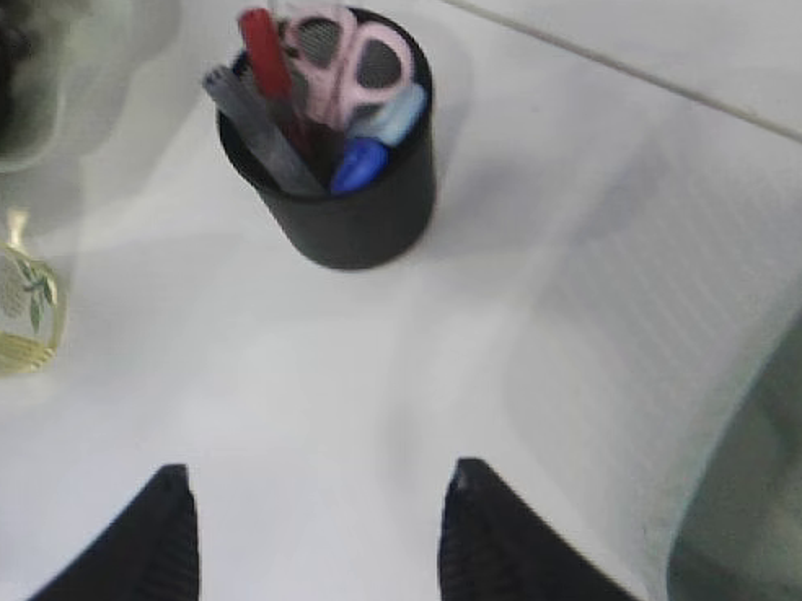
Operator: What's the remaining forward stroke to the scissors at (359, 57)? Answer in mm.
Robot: 220
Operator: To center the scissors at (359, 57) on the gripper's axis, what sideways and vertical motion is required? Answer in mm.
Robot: right by 22; up by 36
